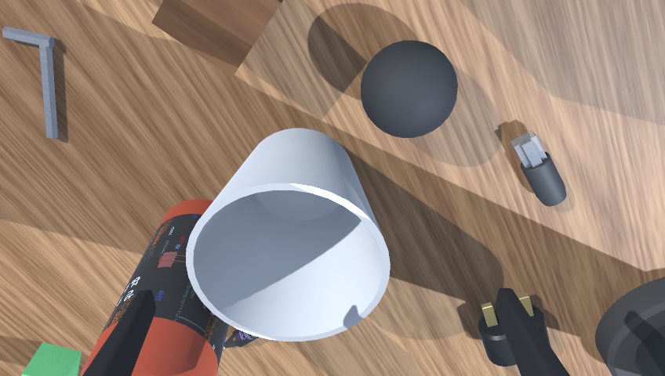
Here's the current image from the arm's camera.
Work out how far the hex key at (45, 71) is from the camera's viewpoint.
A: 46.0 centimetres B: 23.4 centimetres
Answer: B
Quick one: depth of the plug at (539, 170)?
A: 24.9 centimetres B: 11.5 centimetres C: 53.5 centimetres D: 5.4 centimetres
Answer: A
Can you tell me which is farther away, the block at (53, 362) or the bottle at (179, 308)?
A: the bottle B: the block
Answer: B
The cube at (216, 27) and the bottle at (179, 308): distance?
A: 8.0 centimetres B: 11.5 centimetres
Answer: B
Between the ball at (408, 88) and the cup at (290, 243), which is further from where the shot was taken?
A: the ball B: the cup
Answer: B
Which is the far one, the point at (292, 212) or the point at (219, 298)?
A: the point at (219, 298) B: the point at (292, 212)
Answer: B
